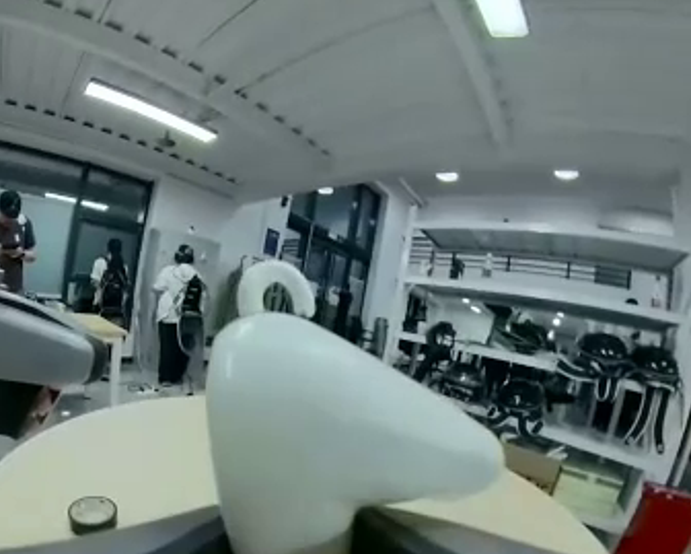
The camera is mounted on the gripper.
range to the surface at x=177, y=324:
9.8 feet
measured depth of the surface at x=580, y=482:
4.5 feet
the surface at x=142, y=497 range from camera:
1.0 feet
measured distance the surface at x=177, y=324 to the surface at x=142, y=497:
10.1 feet
